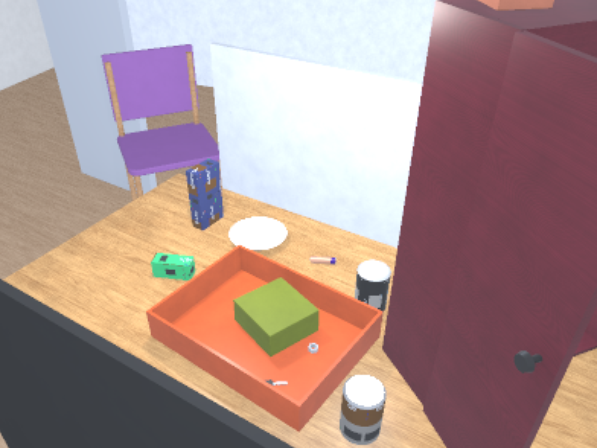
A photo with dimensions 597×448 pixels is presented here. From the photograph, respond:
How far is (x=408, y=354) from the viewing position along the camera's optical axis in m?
1.02

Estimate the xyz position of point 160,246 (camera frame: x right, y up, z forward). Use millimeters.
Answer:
(-373, -60, 1426)

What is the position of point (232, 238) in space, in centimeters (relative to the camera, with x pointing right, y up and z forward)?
(-17.9, -4.0, 142.2)

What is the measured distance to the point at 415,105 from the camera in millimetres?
1462

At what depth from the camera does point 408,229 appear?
0.93 m

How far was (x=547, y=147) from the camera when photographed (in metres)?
0.60

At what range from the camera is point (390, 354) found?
109.6 cm

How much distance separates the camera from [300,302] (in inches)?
45.33

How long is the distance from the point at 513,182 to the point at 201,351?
0.66 metres

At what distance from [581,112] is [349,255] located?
2.909 ft

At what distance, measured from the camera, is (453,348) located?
85.7cm

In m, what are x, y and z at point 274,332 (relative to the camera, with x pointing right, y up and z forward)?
(-0.049, -0.222, 1.074)

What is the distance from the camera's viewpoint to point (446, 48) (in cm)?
74.5

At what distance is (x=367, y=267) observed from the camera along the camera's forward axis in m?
1.19
